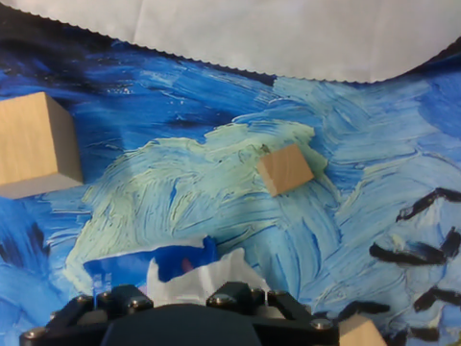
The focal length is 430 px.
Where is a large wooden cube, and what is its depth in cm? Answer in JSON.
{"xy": [21, 144], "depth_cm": 29.6}
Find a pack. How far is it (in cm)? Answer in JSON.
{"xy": [121, 272], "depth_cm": 29.8}
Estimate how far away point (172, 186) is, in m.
0.342
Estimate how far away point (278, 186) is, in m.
0.312
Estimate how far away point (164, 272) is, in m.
0.288
